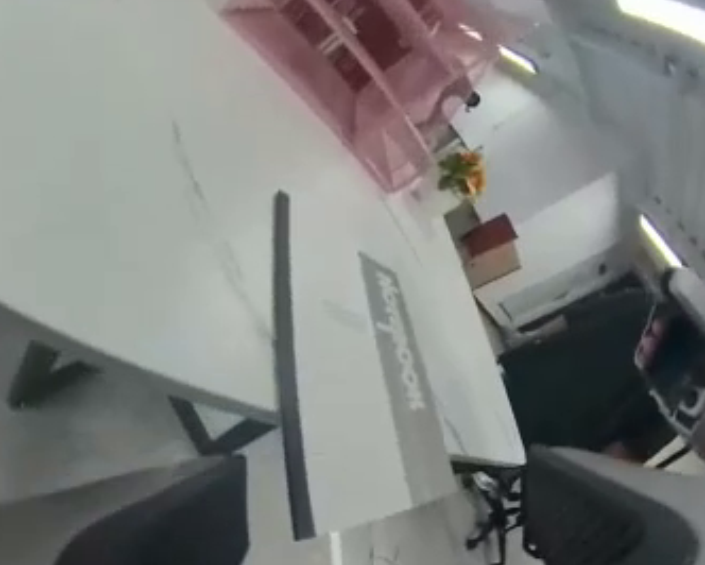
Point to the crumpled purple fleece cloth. No crumpled purple fleece cloth in view, so I can't say.
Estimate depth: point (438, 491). Around 18.3 cm
